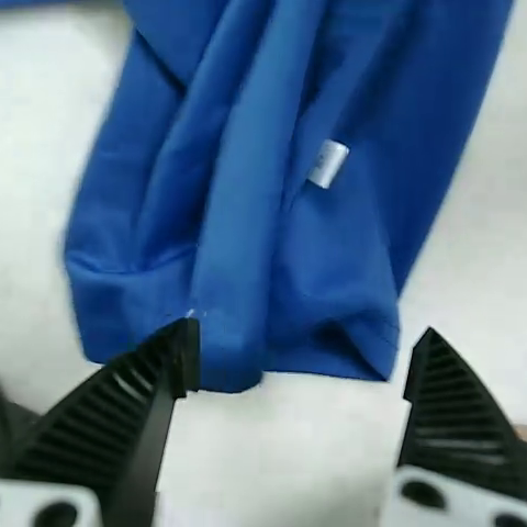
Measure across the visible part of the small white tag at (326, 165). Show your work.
Real span ≈ 1.6 cm
Opposite edges: (317, 185), (338, 143)
Span in the image = √((338 - 317)² + (185 - 143)²) = 47 px
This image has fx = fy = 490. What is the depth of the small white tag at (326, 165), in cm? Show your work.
Distance = focal length · real span / span in the image = 490 · 1.6 / 47 = 16.7 cm
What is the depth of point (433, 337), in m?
0.118
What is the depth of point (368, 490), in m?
0.229
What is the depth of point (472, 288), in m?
0.197
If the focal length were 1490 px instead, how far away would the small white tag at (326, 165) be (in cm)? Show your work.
Distance = focal length · real span / span in the image = 1490 · 1.6 / 47 = 50.7 cm
